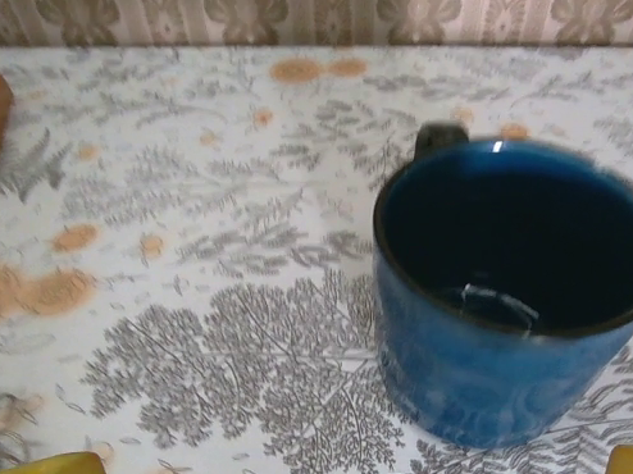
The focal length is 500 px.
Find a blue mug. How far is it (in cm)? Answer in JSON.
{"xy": [522, 259], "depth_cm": 20.5}
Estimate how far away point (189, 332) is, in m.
0.232
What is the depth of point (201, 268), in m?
0.258
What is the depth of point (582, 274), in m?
0.181
